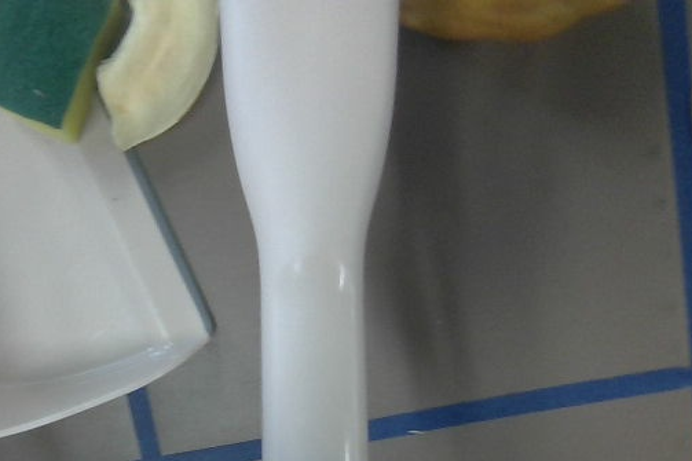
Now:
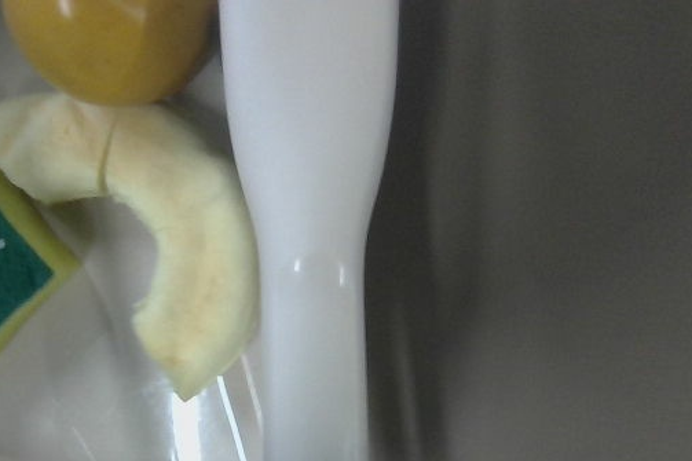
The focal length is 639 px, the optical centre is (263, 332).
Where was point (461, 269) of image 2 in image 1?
hidden
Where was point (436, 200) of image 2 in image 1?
hidden
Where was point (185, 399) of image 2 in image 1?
moved
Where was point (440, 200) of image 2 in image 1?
hidden
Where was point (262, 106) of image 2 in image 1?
moved
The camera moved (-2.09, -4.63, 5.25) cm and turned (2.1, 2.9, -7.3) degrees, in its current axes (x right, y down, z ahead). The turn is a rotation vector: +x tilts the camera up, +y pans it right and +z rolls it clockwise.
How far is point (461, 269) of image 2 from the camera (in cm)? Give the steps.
Same point in image 1: hidden, so can't triangulate
Depth: about 21.1 cm
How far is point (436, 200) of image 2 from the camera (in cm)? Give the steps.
Same point in image 1: hidden, so can't triangulate
Depth: about 20.8 cm
